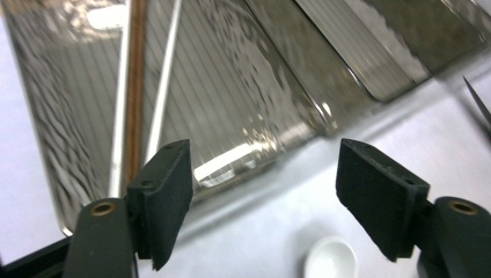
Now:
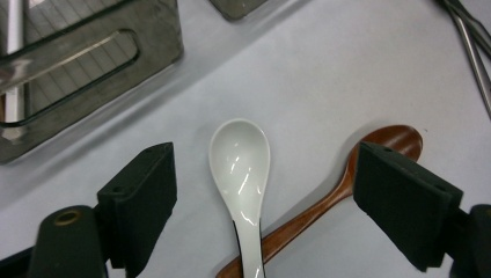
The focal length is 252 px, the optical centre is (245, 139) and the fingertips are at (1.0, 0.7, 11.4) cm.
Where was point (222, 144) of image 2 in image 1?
[318, 259]
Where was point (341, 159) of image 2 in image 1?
out of view
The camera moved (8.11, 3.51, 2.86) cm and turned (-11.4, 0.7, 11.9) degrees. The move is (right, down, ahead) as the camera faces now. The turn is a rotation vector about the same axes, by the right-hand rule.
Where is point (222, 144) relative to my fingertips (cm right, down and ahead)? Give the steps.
In image 1: (318, 259)
Lens distortion: small
Corrected for the turn = (318, 259) rotated by (11.4, -0.7, -11.9) degrees = (327, 186)
Shift in x = 327 - 222 = 105 px
Pixels from centre = 327 - 245 = 82 px
Depth = (focal length * move right - pixels from centre * move ahead) / shift = (252 * 8.11 - 82 * 2.86) / 105 = (2043.72 - 234.52) / 105 = 1809.2 / 105 = 17.2 cm
Right of the camera = (x - centre x) * depth / focal length = (222 - 245) * 17.2 / 252 = -1.6 cm
Down from the camera = (y - centre y) * depth / focal length = (144 - 139) * 17.2 / 252 = 0.3 cm
From the fingertips = (right, down, depth) - fingertips = (-1.6, 0.3, 17.2) - (1.0, 0.7, 11.4) = (-2.6, -0.4, 5.8) cm
Is that point where the fingertips would close? no
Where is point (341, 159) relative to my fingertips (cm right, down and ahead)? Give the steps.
In image 1: out of view, so can't triangulate
Depth ≈ 19.9 cm
Right of the camera = (x - centre x) * depth / focal length = (341 - 245) * 19.9 / 252 = 7.6 cm
Down from the camera = (y - centre y) * depth / focal length = (159 - 139) * 19.9 / 252 = 1.6 cm
From the fingertips = (right, down, depth) - fingertips = (7.6, 1.6, 19.9) - (1.0, 0.7, 11.4) = (6.6, 0.9, 8.5) cm
Is that point where the fingertips would close? no
